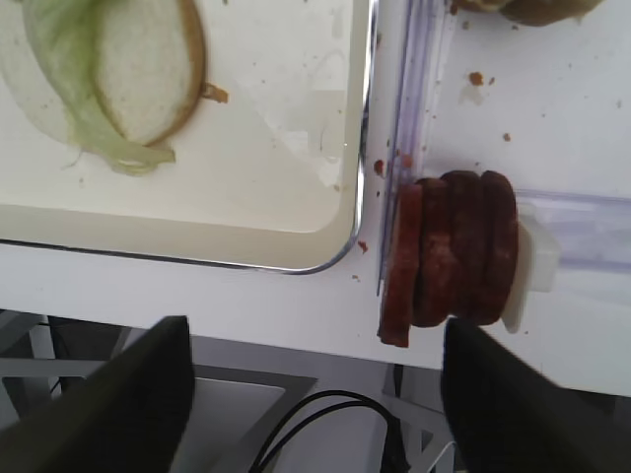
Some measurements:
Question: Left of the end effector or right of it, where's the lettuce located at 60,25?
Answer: Left

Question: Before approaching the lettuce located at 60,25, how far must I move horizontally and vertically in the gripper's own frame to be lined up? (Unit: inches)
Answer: Left by 3.7 inches and up by 3.0 inches

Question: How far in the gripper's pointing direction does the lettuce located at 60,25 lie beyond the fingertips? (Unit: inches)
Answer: ~3.8 inches

